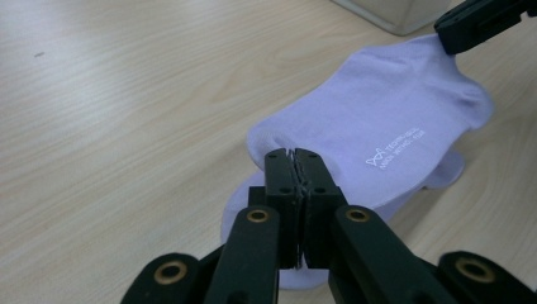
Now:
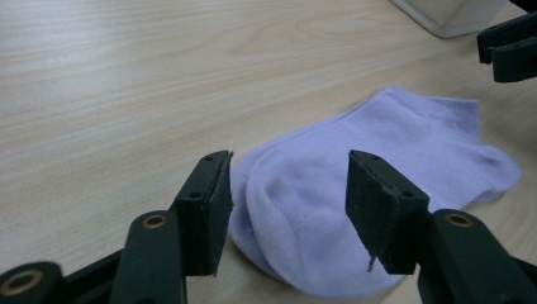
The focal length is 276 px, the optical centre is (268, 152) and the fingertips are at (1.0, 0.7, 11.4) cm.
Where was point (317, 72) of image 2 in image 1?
[287, 100]
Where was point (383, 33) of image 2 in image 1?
[346, 45]
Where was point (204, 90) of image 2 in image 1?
[195, 139]
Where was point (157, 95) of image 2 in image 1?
[159, 153]
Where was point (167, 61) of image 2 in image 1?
[162, 121]
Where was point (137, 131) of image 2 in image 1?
[149, 185]
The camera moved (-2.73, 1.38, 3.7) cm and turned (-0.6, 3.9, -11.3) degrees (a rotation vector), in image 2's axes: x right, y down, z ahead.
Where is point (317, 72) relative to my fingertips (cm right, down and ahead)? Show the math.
In image 1: (287, 100)
Lens distortion: small
With the camera's turn undone = (287, 100) rotated by (0.6, -3.9, 11.3) degrees = (278, 100)
Disparity in x = 278 - 317 = -39 px
Pixels from centre = 278 - 268 = 10 px
Depth = (focal length * move right - pixels from centre * move ahead) / disparity = (276 * (-2.73) - 10 * 3.7) / (-39) = (-753.48 - 37) / (-39) = -790.48 / (-39) = 20.3 cm
Right of the camera = (x - centre x) * depth / focal length = (317 - 268) * 20.3 / 276 = 3.6 cm
Down from the camera = (y - centre y) * depth / focal length = (72 - 152) * 20.3 / 276 = -5.9 cm
Offset = (right, down, depth) - fingertips = (3.6, -5.9, 20.3) - (1.0, 0.7, 11.4) = (2.6, -6.6, 8.9) cm
Between the fingers? no
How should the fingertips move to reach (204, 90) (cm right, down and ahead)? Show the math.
In image 1: (195, 139)
Lens distortion: small
With the camera's turn undone = (195, 139) rotated by (0.6, -3.9, 11.3) degrees = (179, 120)
Disparity in y = 120 - 90 = 30 px
Pixels from centre = 120 - 152 = -32 px
Depth = (focal length * move down - pixels from centre * move ahead) / disparity = (276 * 1.38 - (-32) * 3.7) / 30 = (380.88 - (-118.4)) / 30 = 499.28 / 30 = 16.6 cm
Right of the camera = (x - centre x) * depth / focal length = (204 - 268) * 16.6 / 276 = -3.8 cm
Down from the camera = (y - centre y) * depth / focal length = (90 - 152) * 16.6 / 276 = -3.7 cm
Offset = (right, down, depth) - fingertips = (-3.8, -3.7, 16.6) - (1.0, 0.7, 11.4) = (-4.8, -4.4, 5.2) cm
Between the fingers? no
